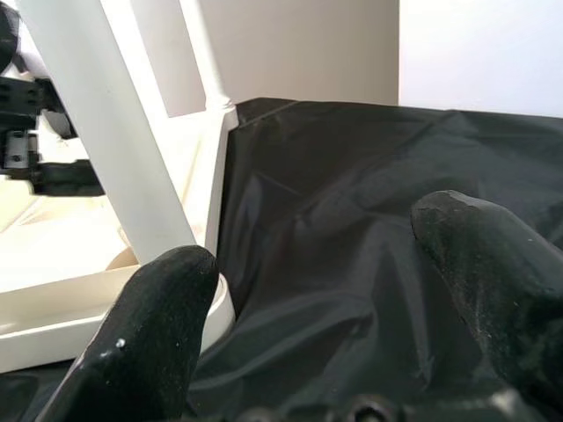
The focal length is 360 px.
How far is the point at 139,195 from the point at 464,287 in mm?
165

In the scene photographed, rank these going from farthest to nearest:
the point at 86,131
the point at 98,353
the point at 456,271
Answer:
the point at 86,131, the point at 456,271, the point at 98,353

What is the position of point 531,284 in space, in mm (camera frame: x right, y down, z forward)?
(42, 13, 60)

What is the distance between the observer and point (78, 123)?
6.67 inches

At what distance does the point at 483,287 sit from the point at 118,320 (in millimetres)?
70

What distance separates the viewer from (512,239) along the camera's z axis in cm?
6.8

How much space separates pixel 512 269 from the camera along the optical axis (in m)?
0.064

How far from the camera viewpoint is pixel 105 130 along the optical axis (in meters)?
0.175

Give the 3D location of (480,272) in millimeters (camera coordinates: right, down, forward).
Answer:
(40, 13, 71)

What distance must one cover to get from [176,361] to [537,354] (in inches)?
2.61

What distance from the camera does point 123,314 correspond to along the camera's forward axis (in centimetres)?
6.6

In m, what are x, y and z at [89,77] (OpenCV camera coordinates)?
(-0.089, -0.060, 0.164)

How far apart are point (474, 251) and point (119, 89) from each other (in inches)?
6.53

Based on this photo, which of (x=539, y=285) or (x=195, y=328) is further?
(x=195, y=328)

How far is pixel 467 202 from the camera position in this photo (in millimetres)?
84

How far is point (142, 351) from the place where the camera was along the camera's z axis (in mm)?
63

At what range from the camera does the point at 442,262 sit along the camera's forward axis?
0.282ft

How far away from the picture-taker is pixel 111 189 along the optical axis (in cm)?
18.6

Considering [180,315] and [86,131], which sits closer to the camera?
[180,315]

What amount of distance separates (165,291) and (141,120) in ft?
0.424

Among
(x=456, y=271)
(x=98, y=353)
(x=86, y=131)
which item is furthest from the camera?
(x=86, y=131)

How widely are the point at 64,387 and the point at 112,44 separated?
6.10 inches

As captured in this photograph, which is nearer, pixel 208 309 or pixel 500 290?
pixel 500 290
